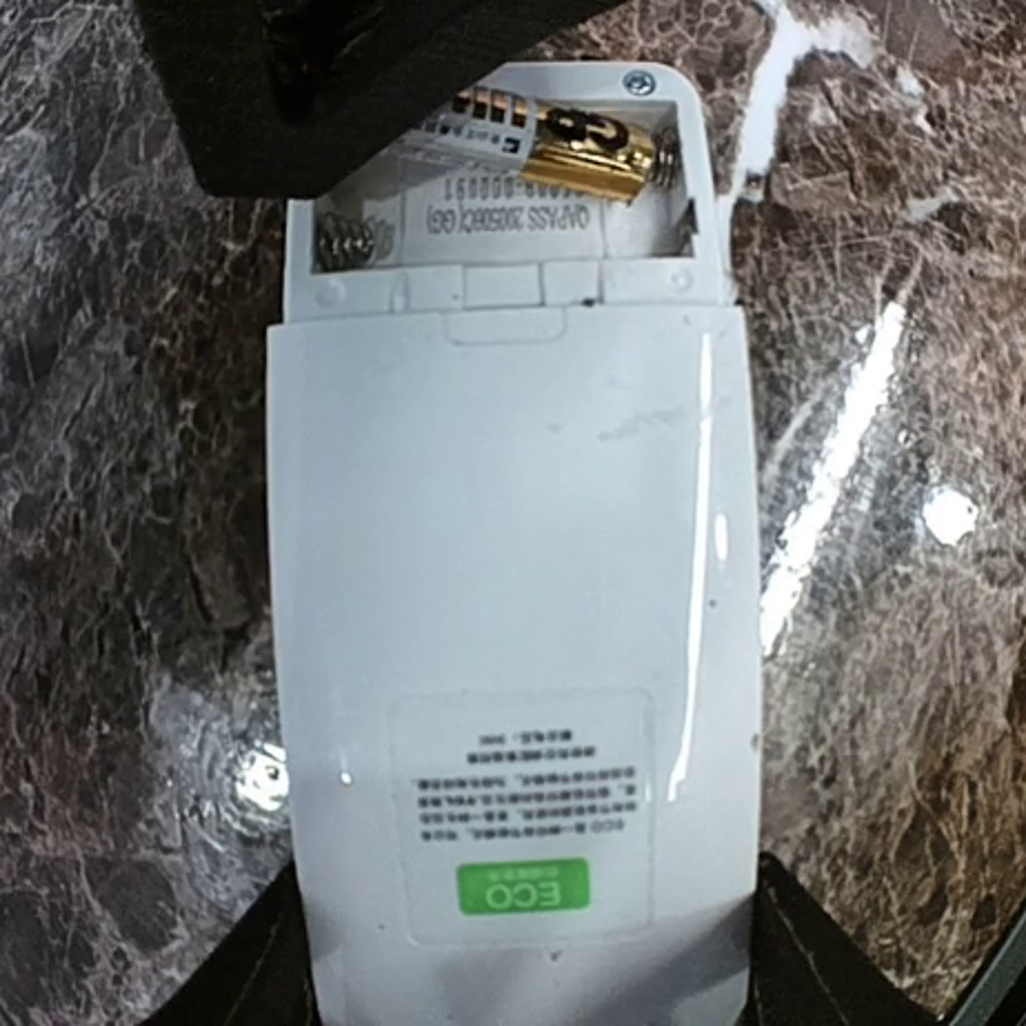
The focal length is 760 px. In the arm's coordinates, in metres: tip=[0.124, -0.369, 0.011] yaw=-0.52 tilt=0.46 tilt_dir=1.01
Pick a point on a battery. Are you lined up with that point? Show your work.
Battery: at (567, 147)
Where the gripper would land: (534, 900)
Offset right in the picture ≈ 0.006 m
Offset up in the picture ≈ 0.096 m
Picture right, in the arm's axes = (cos(yaw), sin(yaw)) = (cos(-0.52), sin(-0.52)) = (0.868, -0.497)
Picture up, in the arm's axes = (-sin(yaw), cos(yaw)) = (0.497, 0.868)
Move = offset right × picture right + offset up × picture up = 0.006 × (0.868, -0.497) + 0.096 × (0.497, 0.868) = (0.053, 0.080) m
Goal = tip + move = (0.124, -0.369) + (0.053, 0.080) = (0.177, -0.289) m
Length of the move = √(0.053² + 0.080²) = 0.096 m
Lined up (within 0.02 m)? 0.096 ≥ 0.02, so no
